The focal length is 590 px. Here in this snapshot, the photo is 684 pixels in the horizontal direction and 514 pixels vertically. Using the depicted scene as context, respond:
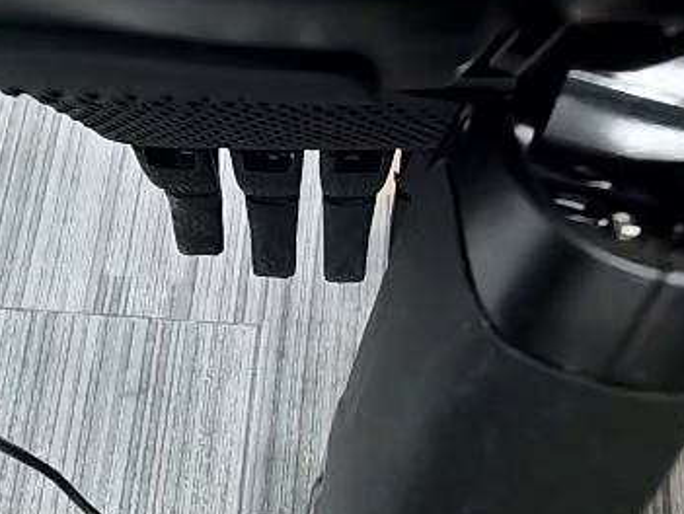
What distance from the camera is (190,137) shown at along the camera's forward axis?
8.9 cm

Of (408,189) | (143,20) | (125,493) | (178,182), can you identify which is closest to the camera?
(143,20)

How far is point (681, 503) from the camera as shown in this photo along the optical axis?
1.646 ft

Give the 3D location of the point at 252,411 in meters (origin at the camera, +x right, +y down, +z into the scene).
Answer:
(-0.087, 0.147, 0.561)

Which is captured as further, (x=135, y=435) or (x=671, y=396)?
(x=135, y=435)

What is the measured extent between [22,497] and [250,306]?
0.890ft

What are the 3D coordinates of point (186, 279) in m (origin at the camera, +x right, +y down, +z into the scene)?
(-0.161, 0.023, 0.600)

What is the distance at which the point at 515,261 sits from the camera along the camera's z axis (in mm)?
55

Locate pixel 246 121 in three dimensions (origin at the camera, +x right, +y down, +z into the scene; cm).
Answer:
(-1.3, -1.8, 7.8)

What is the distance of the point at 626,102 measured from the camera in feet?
0.18

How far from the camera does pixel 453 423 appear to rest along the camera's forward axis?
6.2cm

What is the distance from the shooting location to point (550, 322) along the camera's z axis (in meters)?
0.05

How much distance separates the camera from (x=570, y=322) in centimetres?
5.4

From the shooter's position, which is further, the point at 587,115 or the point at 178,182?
the point at 178,182

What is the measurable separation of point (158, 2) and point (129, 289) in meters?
0.59

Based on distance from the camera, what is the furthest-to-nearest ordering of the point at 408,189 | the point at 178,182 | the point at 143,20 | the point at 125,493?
the point at 125,493
the point at 178,182
the point at 408,189
the point at 143,20

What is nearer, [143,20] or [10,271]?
[143,20]

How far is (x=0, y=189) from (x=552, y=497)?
69.4 cm

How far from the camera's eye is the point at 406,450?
6.7 cm

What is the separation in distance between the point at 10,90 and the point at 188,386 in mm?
537

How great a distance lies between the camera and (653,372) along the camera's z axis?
0.05 metres

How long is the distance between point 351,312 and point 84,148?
1.129 ft

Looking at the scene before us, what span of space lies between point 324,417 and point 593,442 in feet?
1.71
